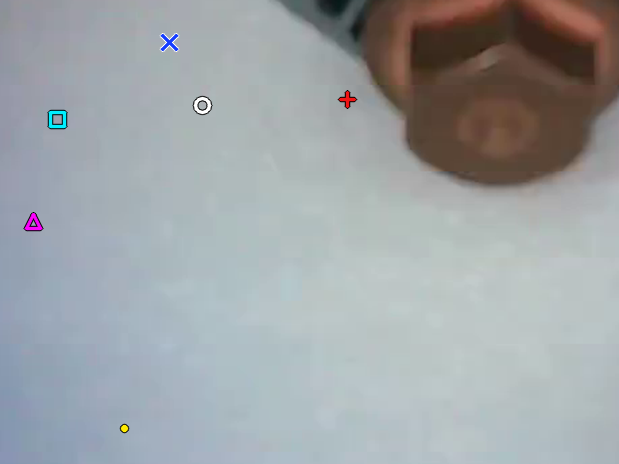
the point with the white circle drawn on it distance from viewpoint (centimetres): 12.2
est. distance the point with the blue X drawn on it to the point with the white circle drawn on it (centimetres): 1.3
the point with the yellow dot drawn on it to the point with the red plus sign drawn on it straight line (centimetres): 10.0
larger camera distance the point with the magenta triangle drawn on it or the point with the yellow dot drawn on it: point with the yellow dot drawn on it
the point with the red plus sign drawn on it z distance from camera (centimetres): 12.1
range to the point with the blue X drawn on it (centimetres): 11.6
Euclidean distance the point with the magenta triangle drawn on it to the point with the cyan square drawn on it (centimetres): 2.4
